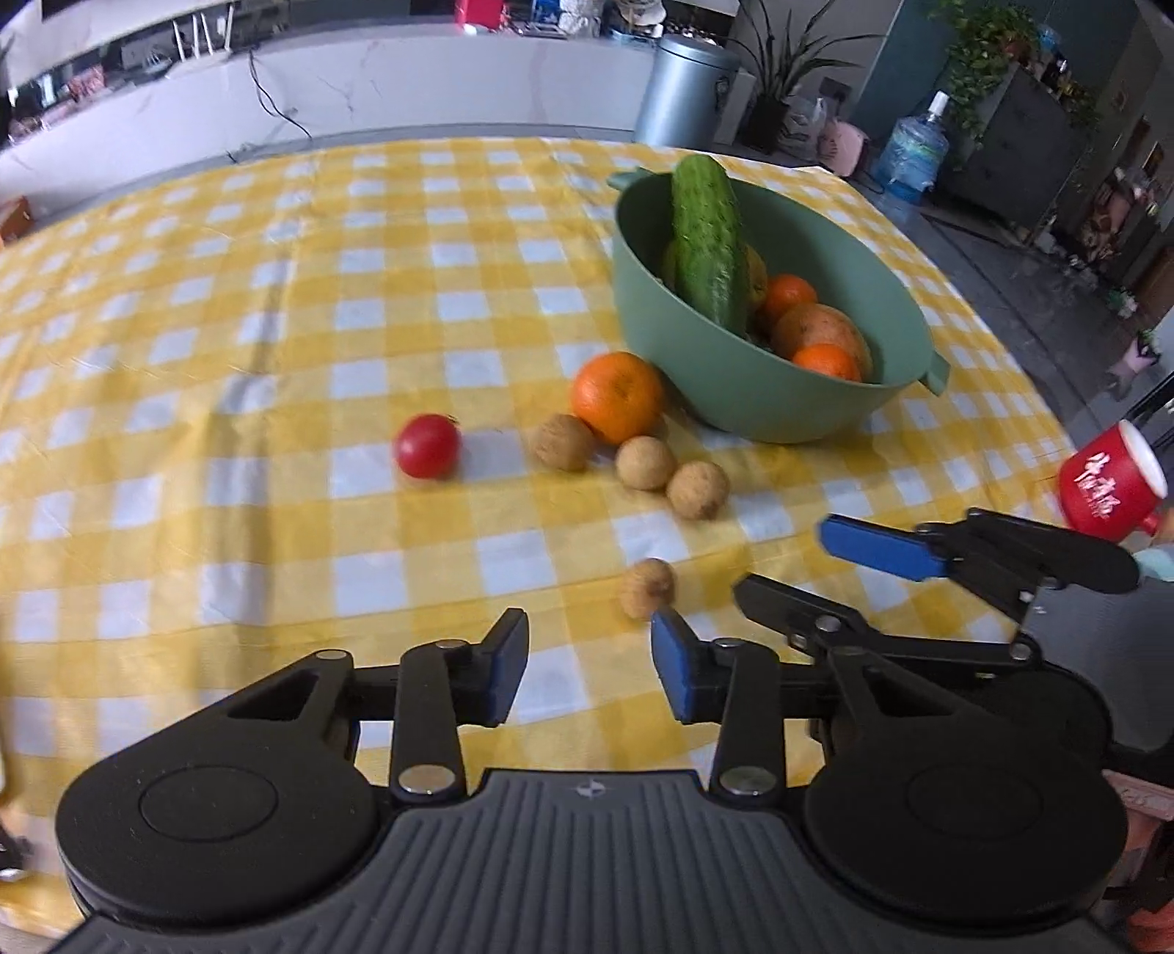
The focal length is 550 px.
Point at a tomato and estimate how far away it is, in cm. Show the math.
Pixel: (430, 439)
Edges: (393, 446), (460, 446)
Size in the image = 460 - 393 = 67 px
Actual size ≈ 3.0 cm
Depth = focal length · actual size / size in the image = 550 · 3.0 / 67 = 24.6 cm
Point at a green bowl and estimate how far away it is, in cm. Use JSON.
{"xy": [735, 385], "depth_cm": 23.8}
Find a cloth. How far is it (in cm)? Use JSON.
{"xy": [218, 349], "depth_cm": 25.8}
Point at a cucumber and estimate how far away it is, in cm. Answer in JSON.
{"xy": [706, 220], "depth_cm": 25.3}
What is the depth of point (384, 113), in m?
1.25
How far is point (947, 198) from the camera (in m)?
2.06
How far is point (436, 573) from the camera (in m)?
0.22
